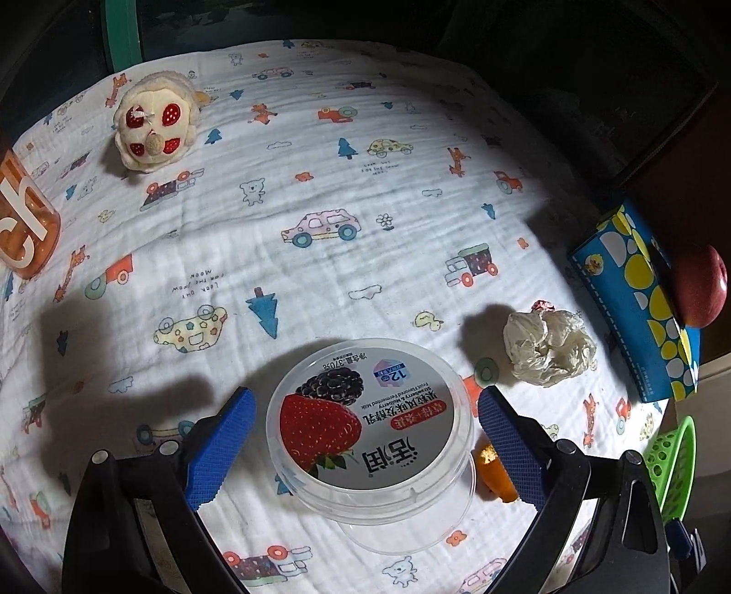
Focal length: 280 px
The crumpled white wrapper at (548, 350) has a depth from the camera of 153 millimetres.
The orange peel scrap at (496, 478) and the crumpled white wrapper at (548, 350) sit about 87 millimetres from each other.
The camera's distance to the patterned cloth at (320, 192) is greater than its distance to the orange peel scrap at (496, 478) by 65 millimetres.
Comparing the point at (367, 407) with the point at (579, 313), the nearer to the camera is the point at (367, 407).
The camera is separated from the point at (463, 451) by 95 millimetres.
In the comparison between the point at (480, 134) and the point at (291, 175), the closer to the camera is the point at (291, 175).
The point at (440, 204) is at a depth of 223 millimetres.
